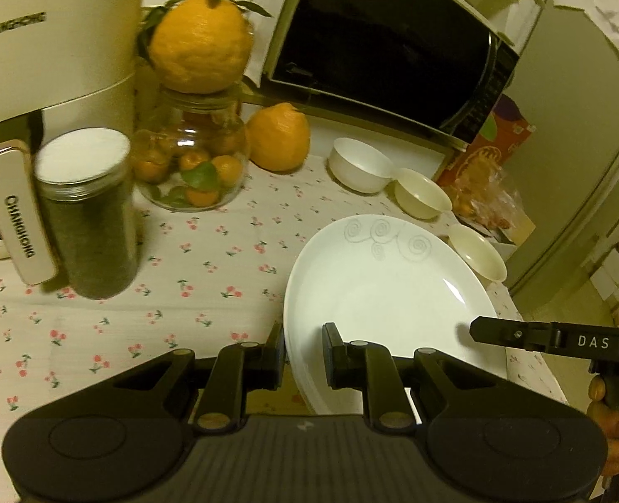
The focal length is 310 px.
* **the point at column 527, row 190 range from camera:** 782 mm
* **depth margin the point at column 133, row 195 over the point at column 434, row 421:** 252 mm
* **nearest pick (the point at column 71, row 376, the point at column 363, row 148):** the point at column 71, row 376
* **camera-to-point at column 491, row 286 distance:** 433 mm
* **the point at column 473, row 183 distance from viewpoint:** 777 mm
* **Euclidean the point at column 473, row 183–the point at column 434, row 421:** 877 mm
